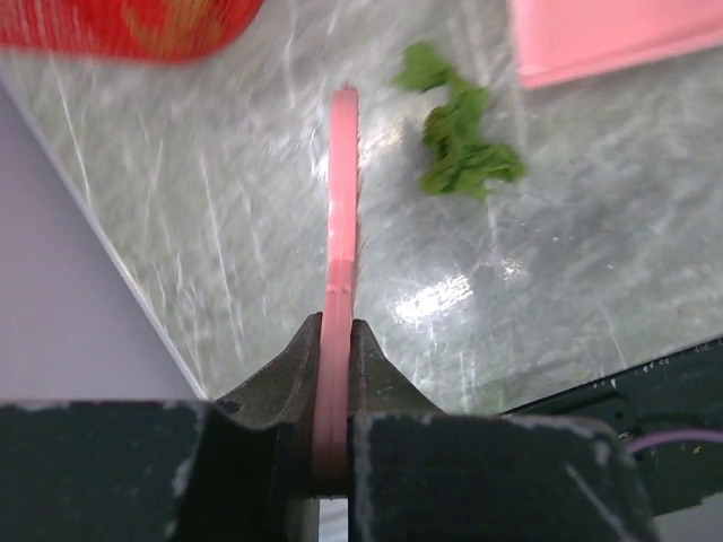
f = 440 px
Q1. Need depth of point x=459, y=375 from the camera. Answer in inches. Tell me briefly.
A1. The estimated depth of point x=459, y=375 from the camera is 14.8 inches.

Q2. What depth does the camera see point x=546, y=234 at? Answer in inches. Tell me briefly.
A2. The z-distance from the camera to point x=546, y=234 is 13.0 inches.

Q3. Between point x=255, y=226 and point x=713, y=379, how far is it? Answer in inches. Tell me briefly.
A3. The straight-line distance between point x=713, y=379 and point x=255, y=226 is 14.9 inches.

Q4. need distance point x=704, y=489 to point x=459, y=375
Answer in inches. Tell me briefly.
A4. The Euclidean distance from point x=704, y=489 to point x=459, y=375 measures 8.2 inches.

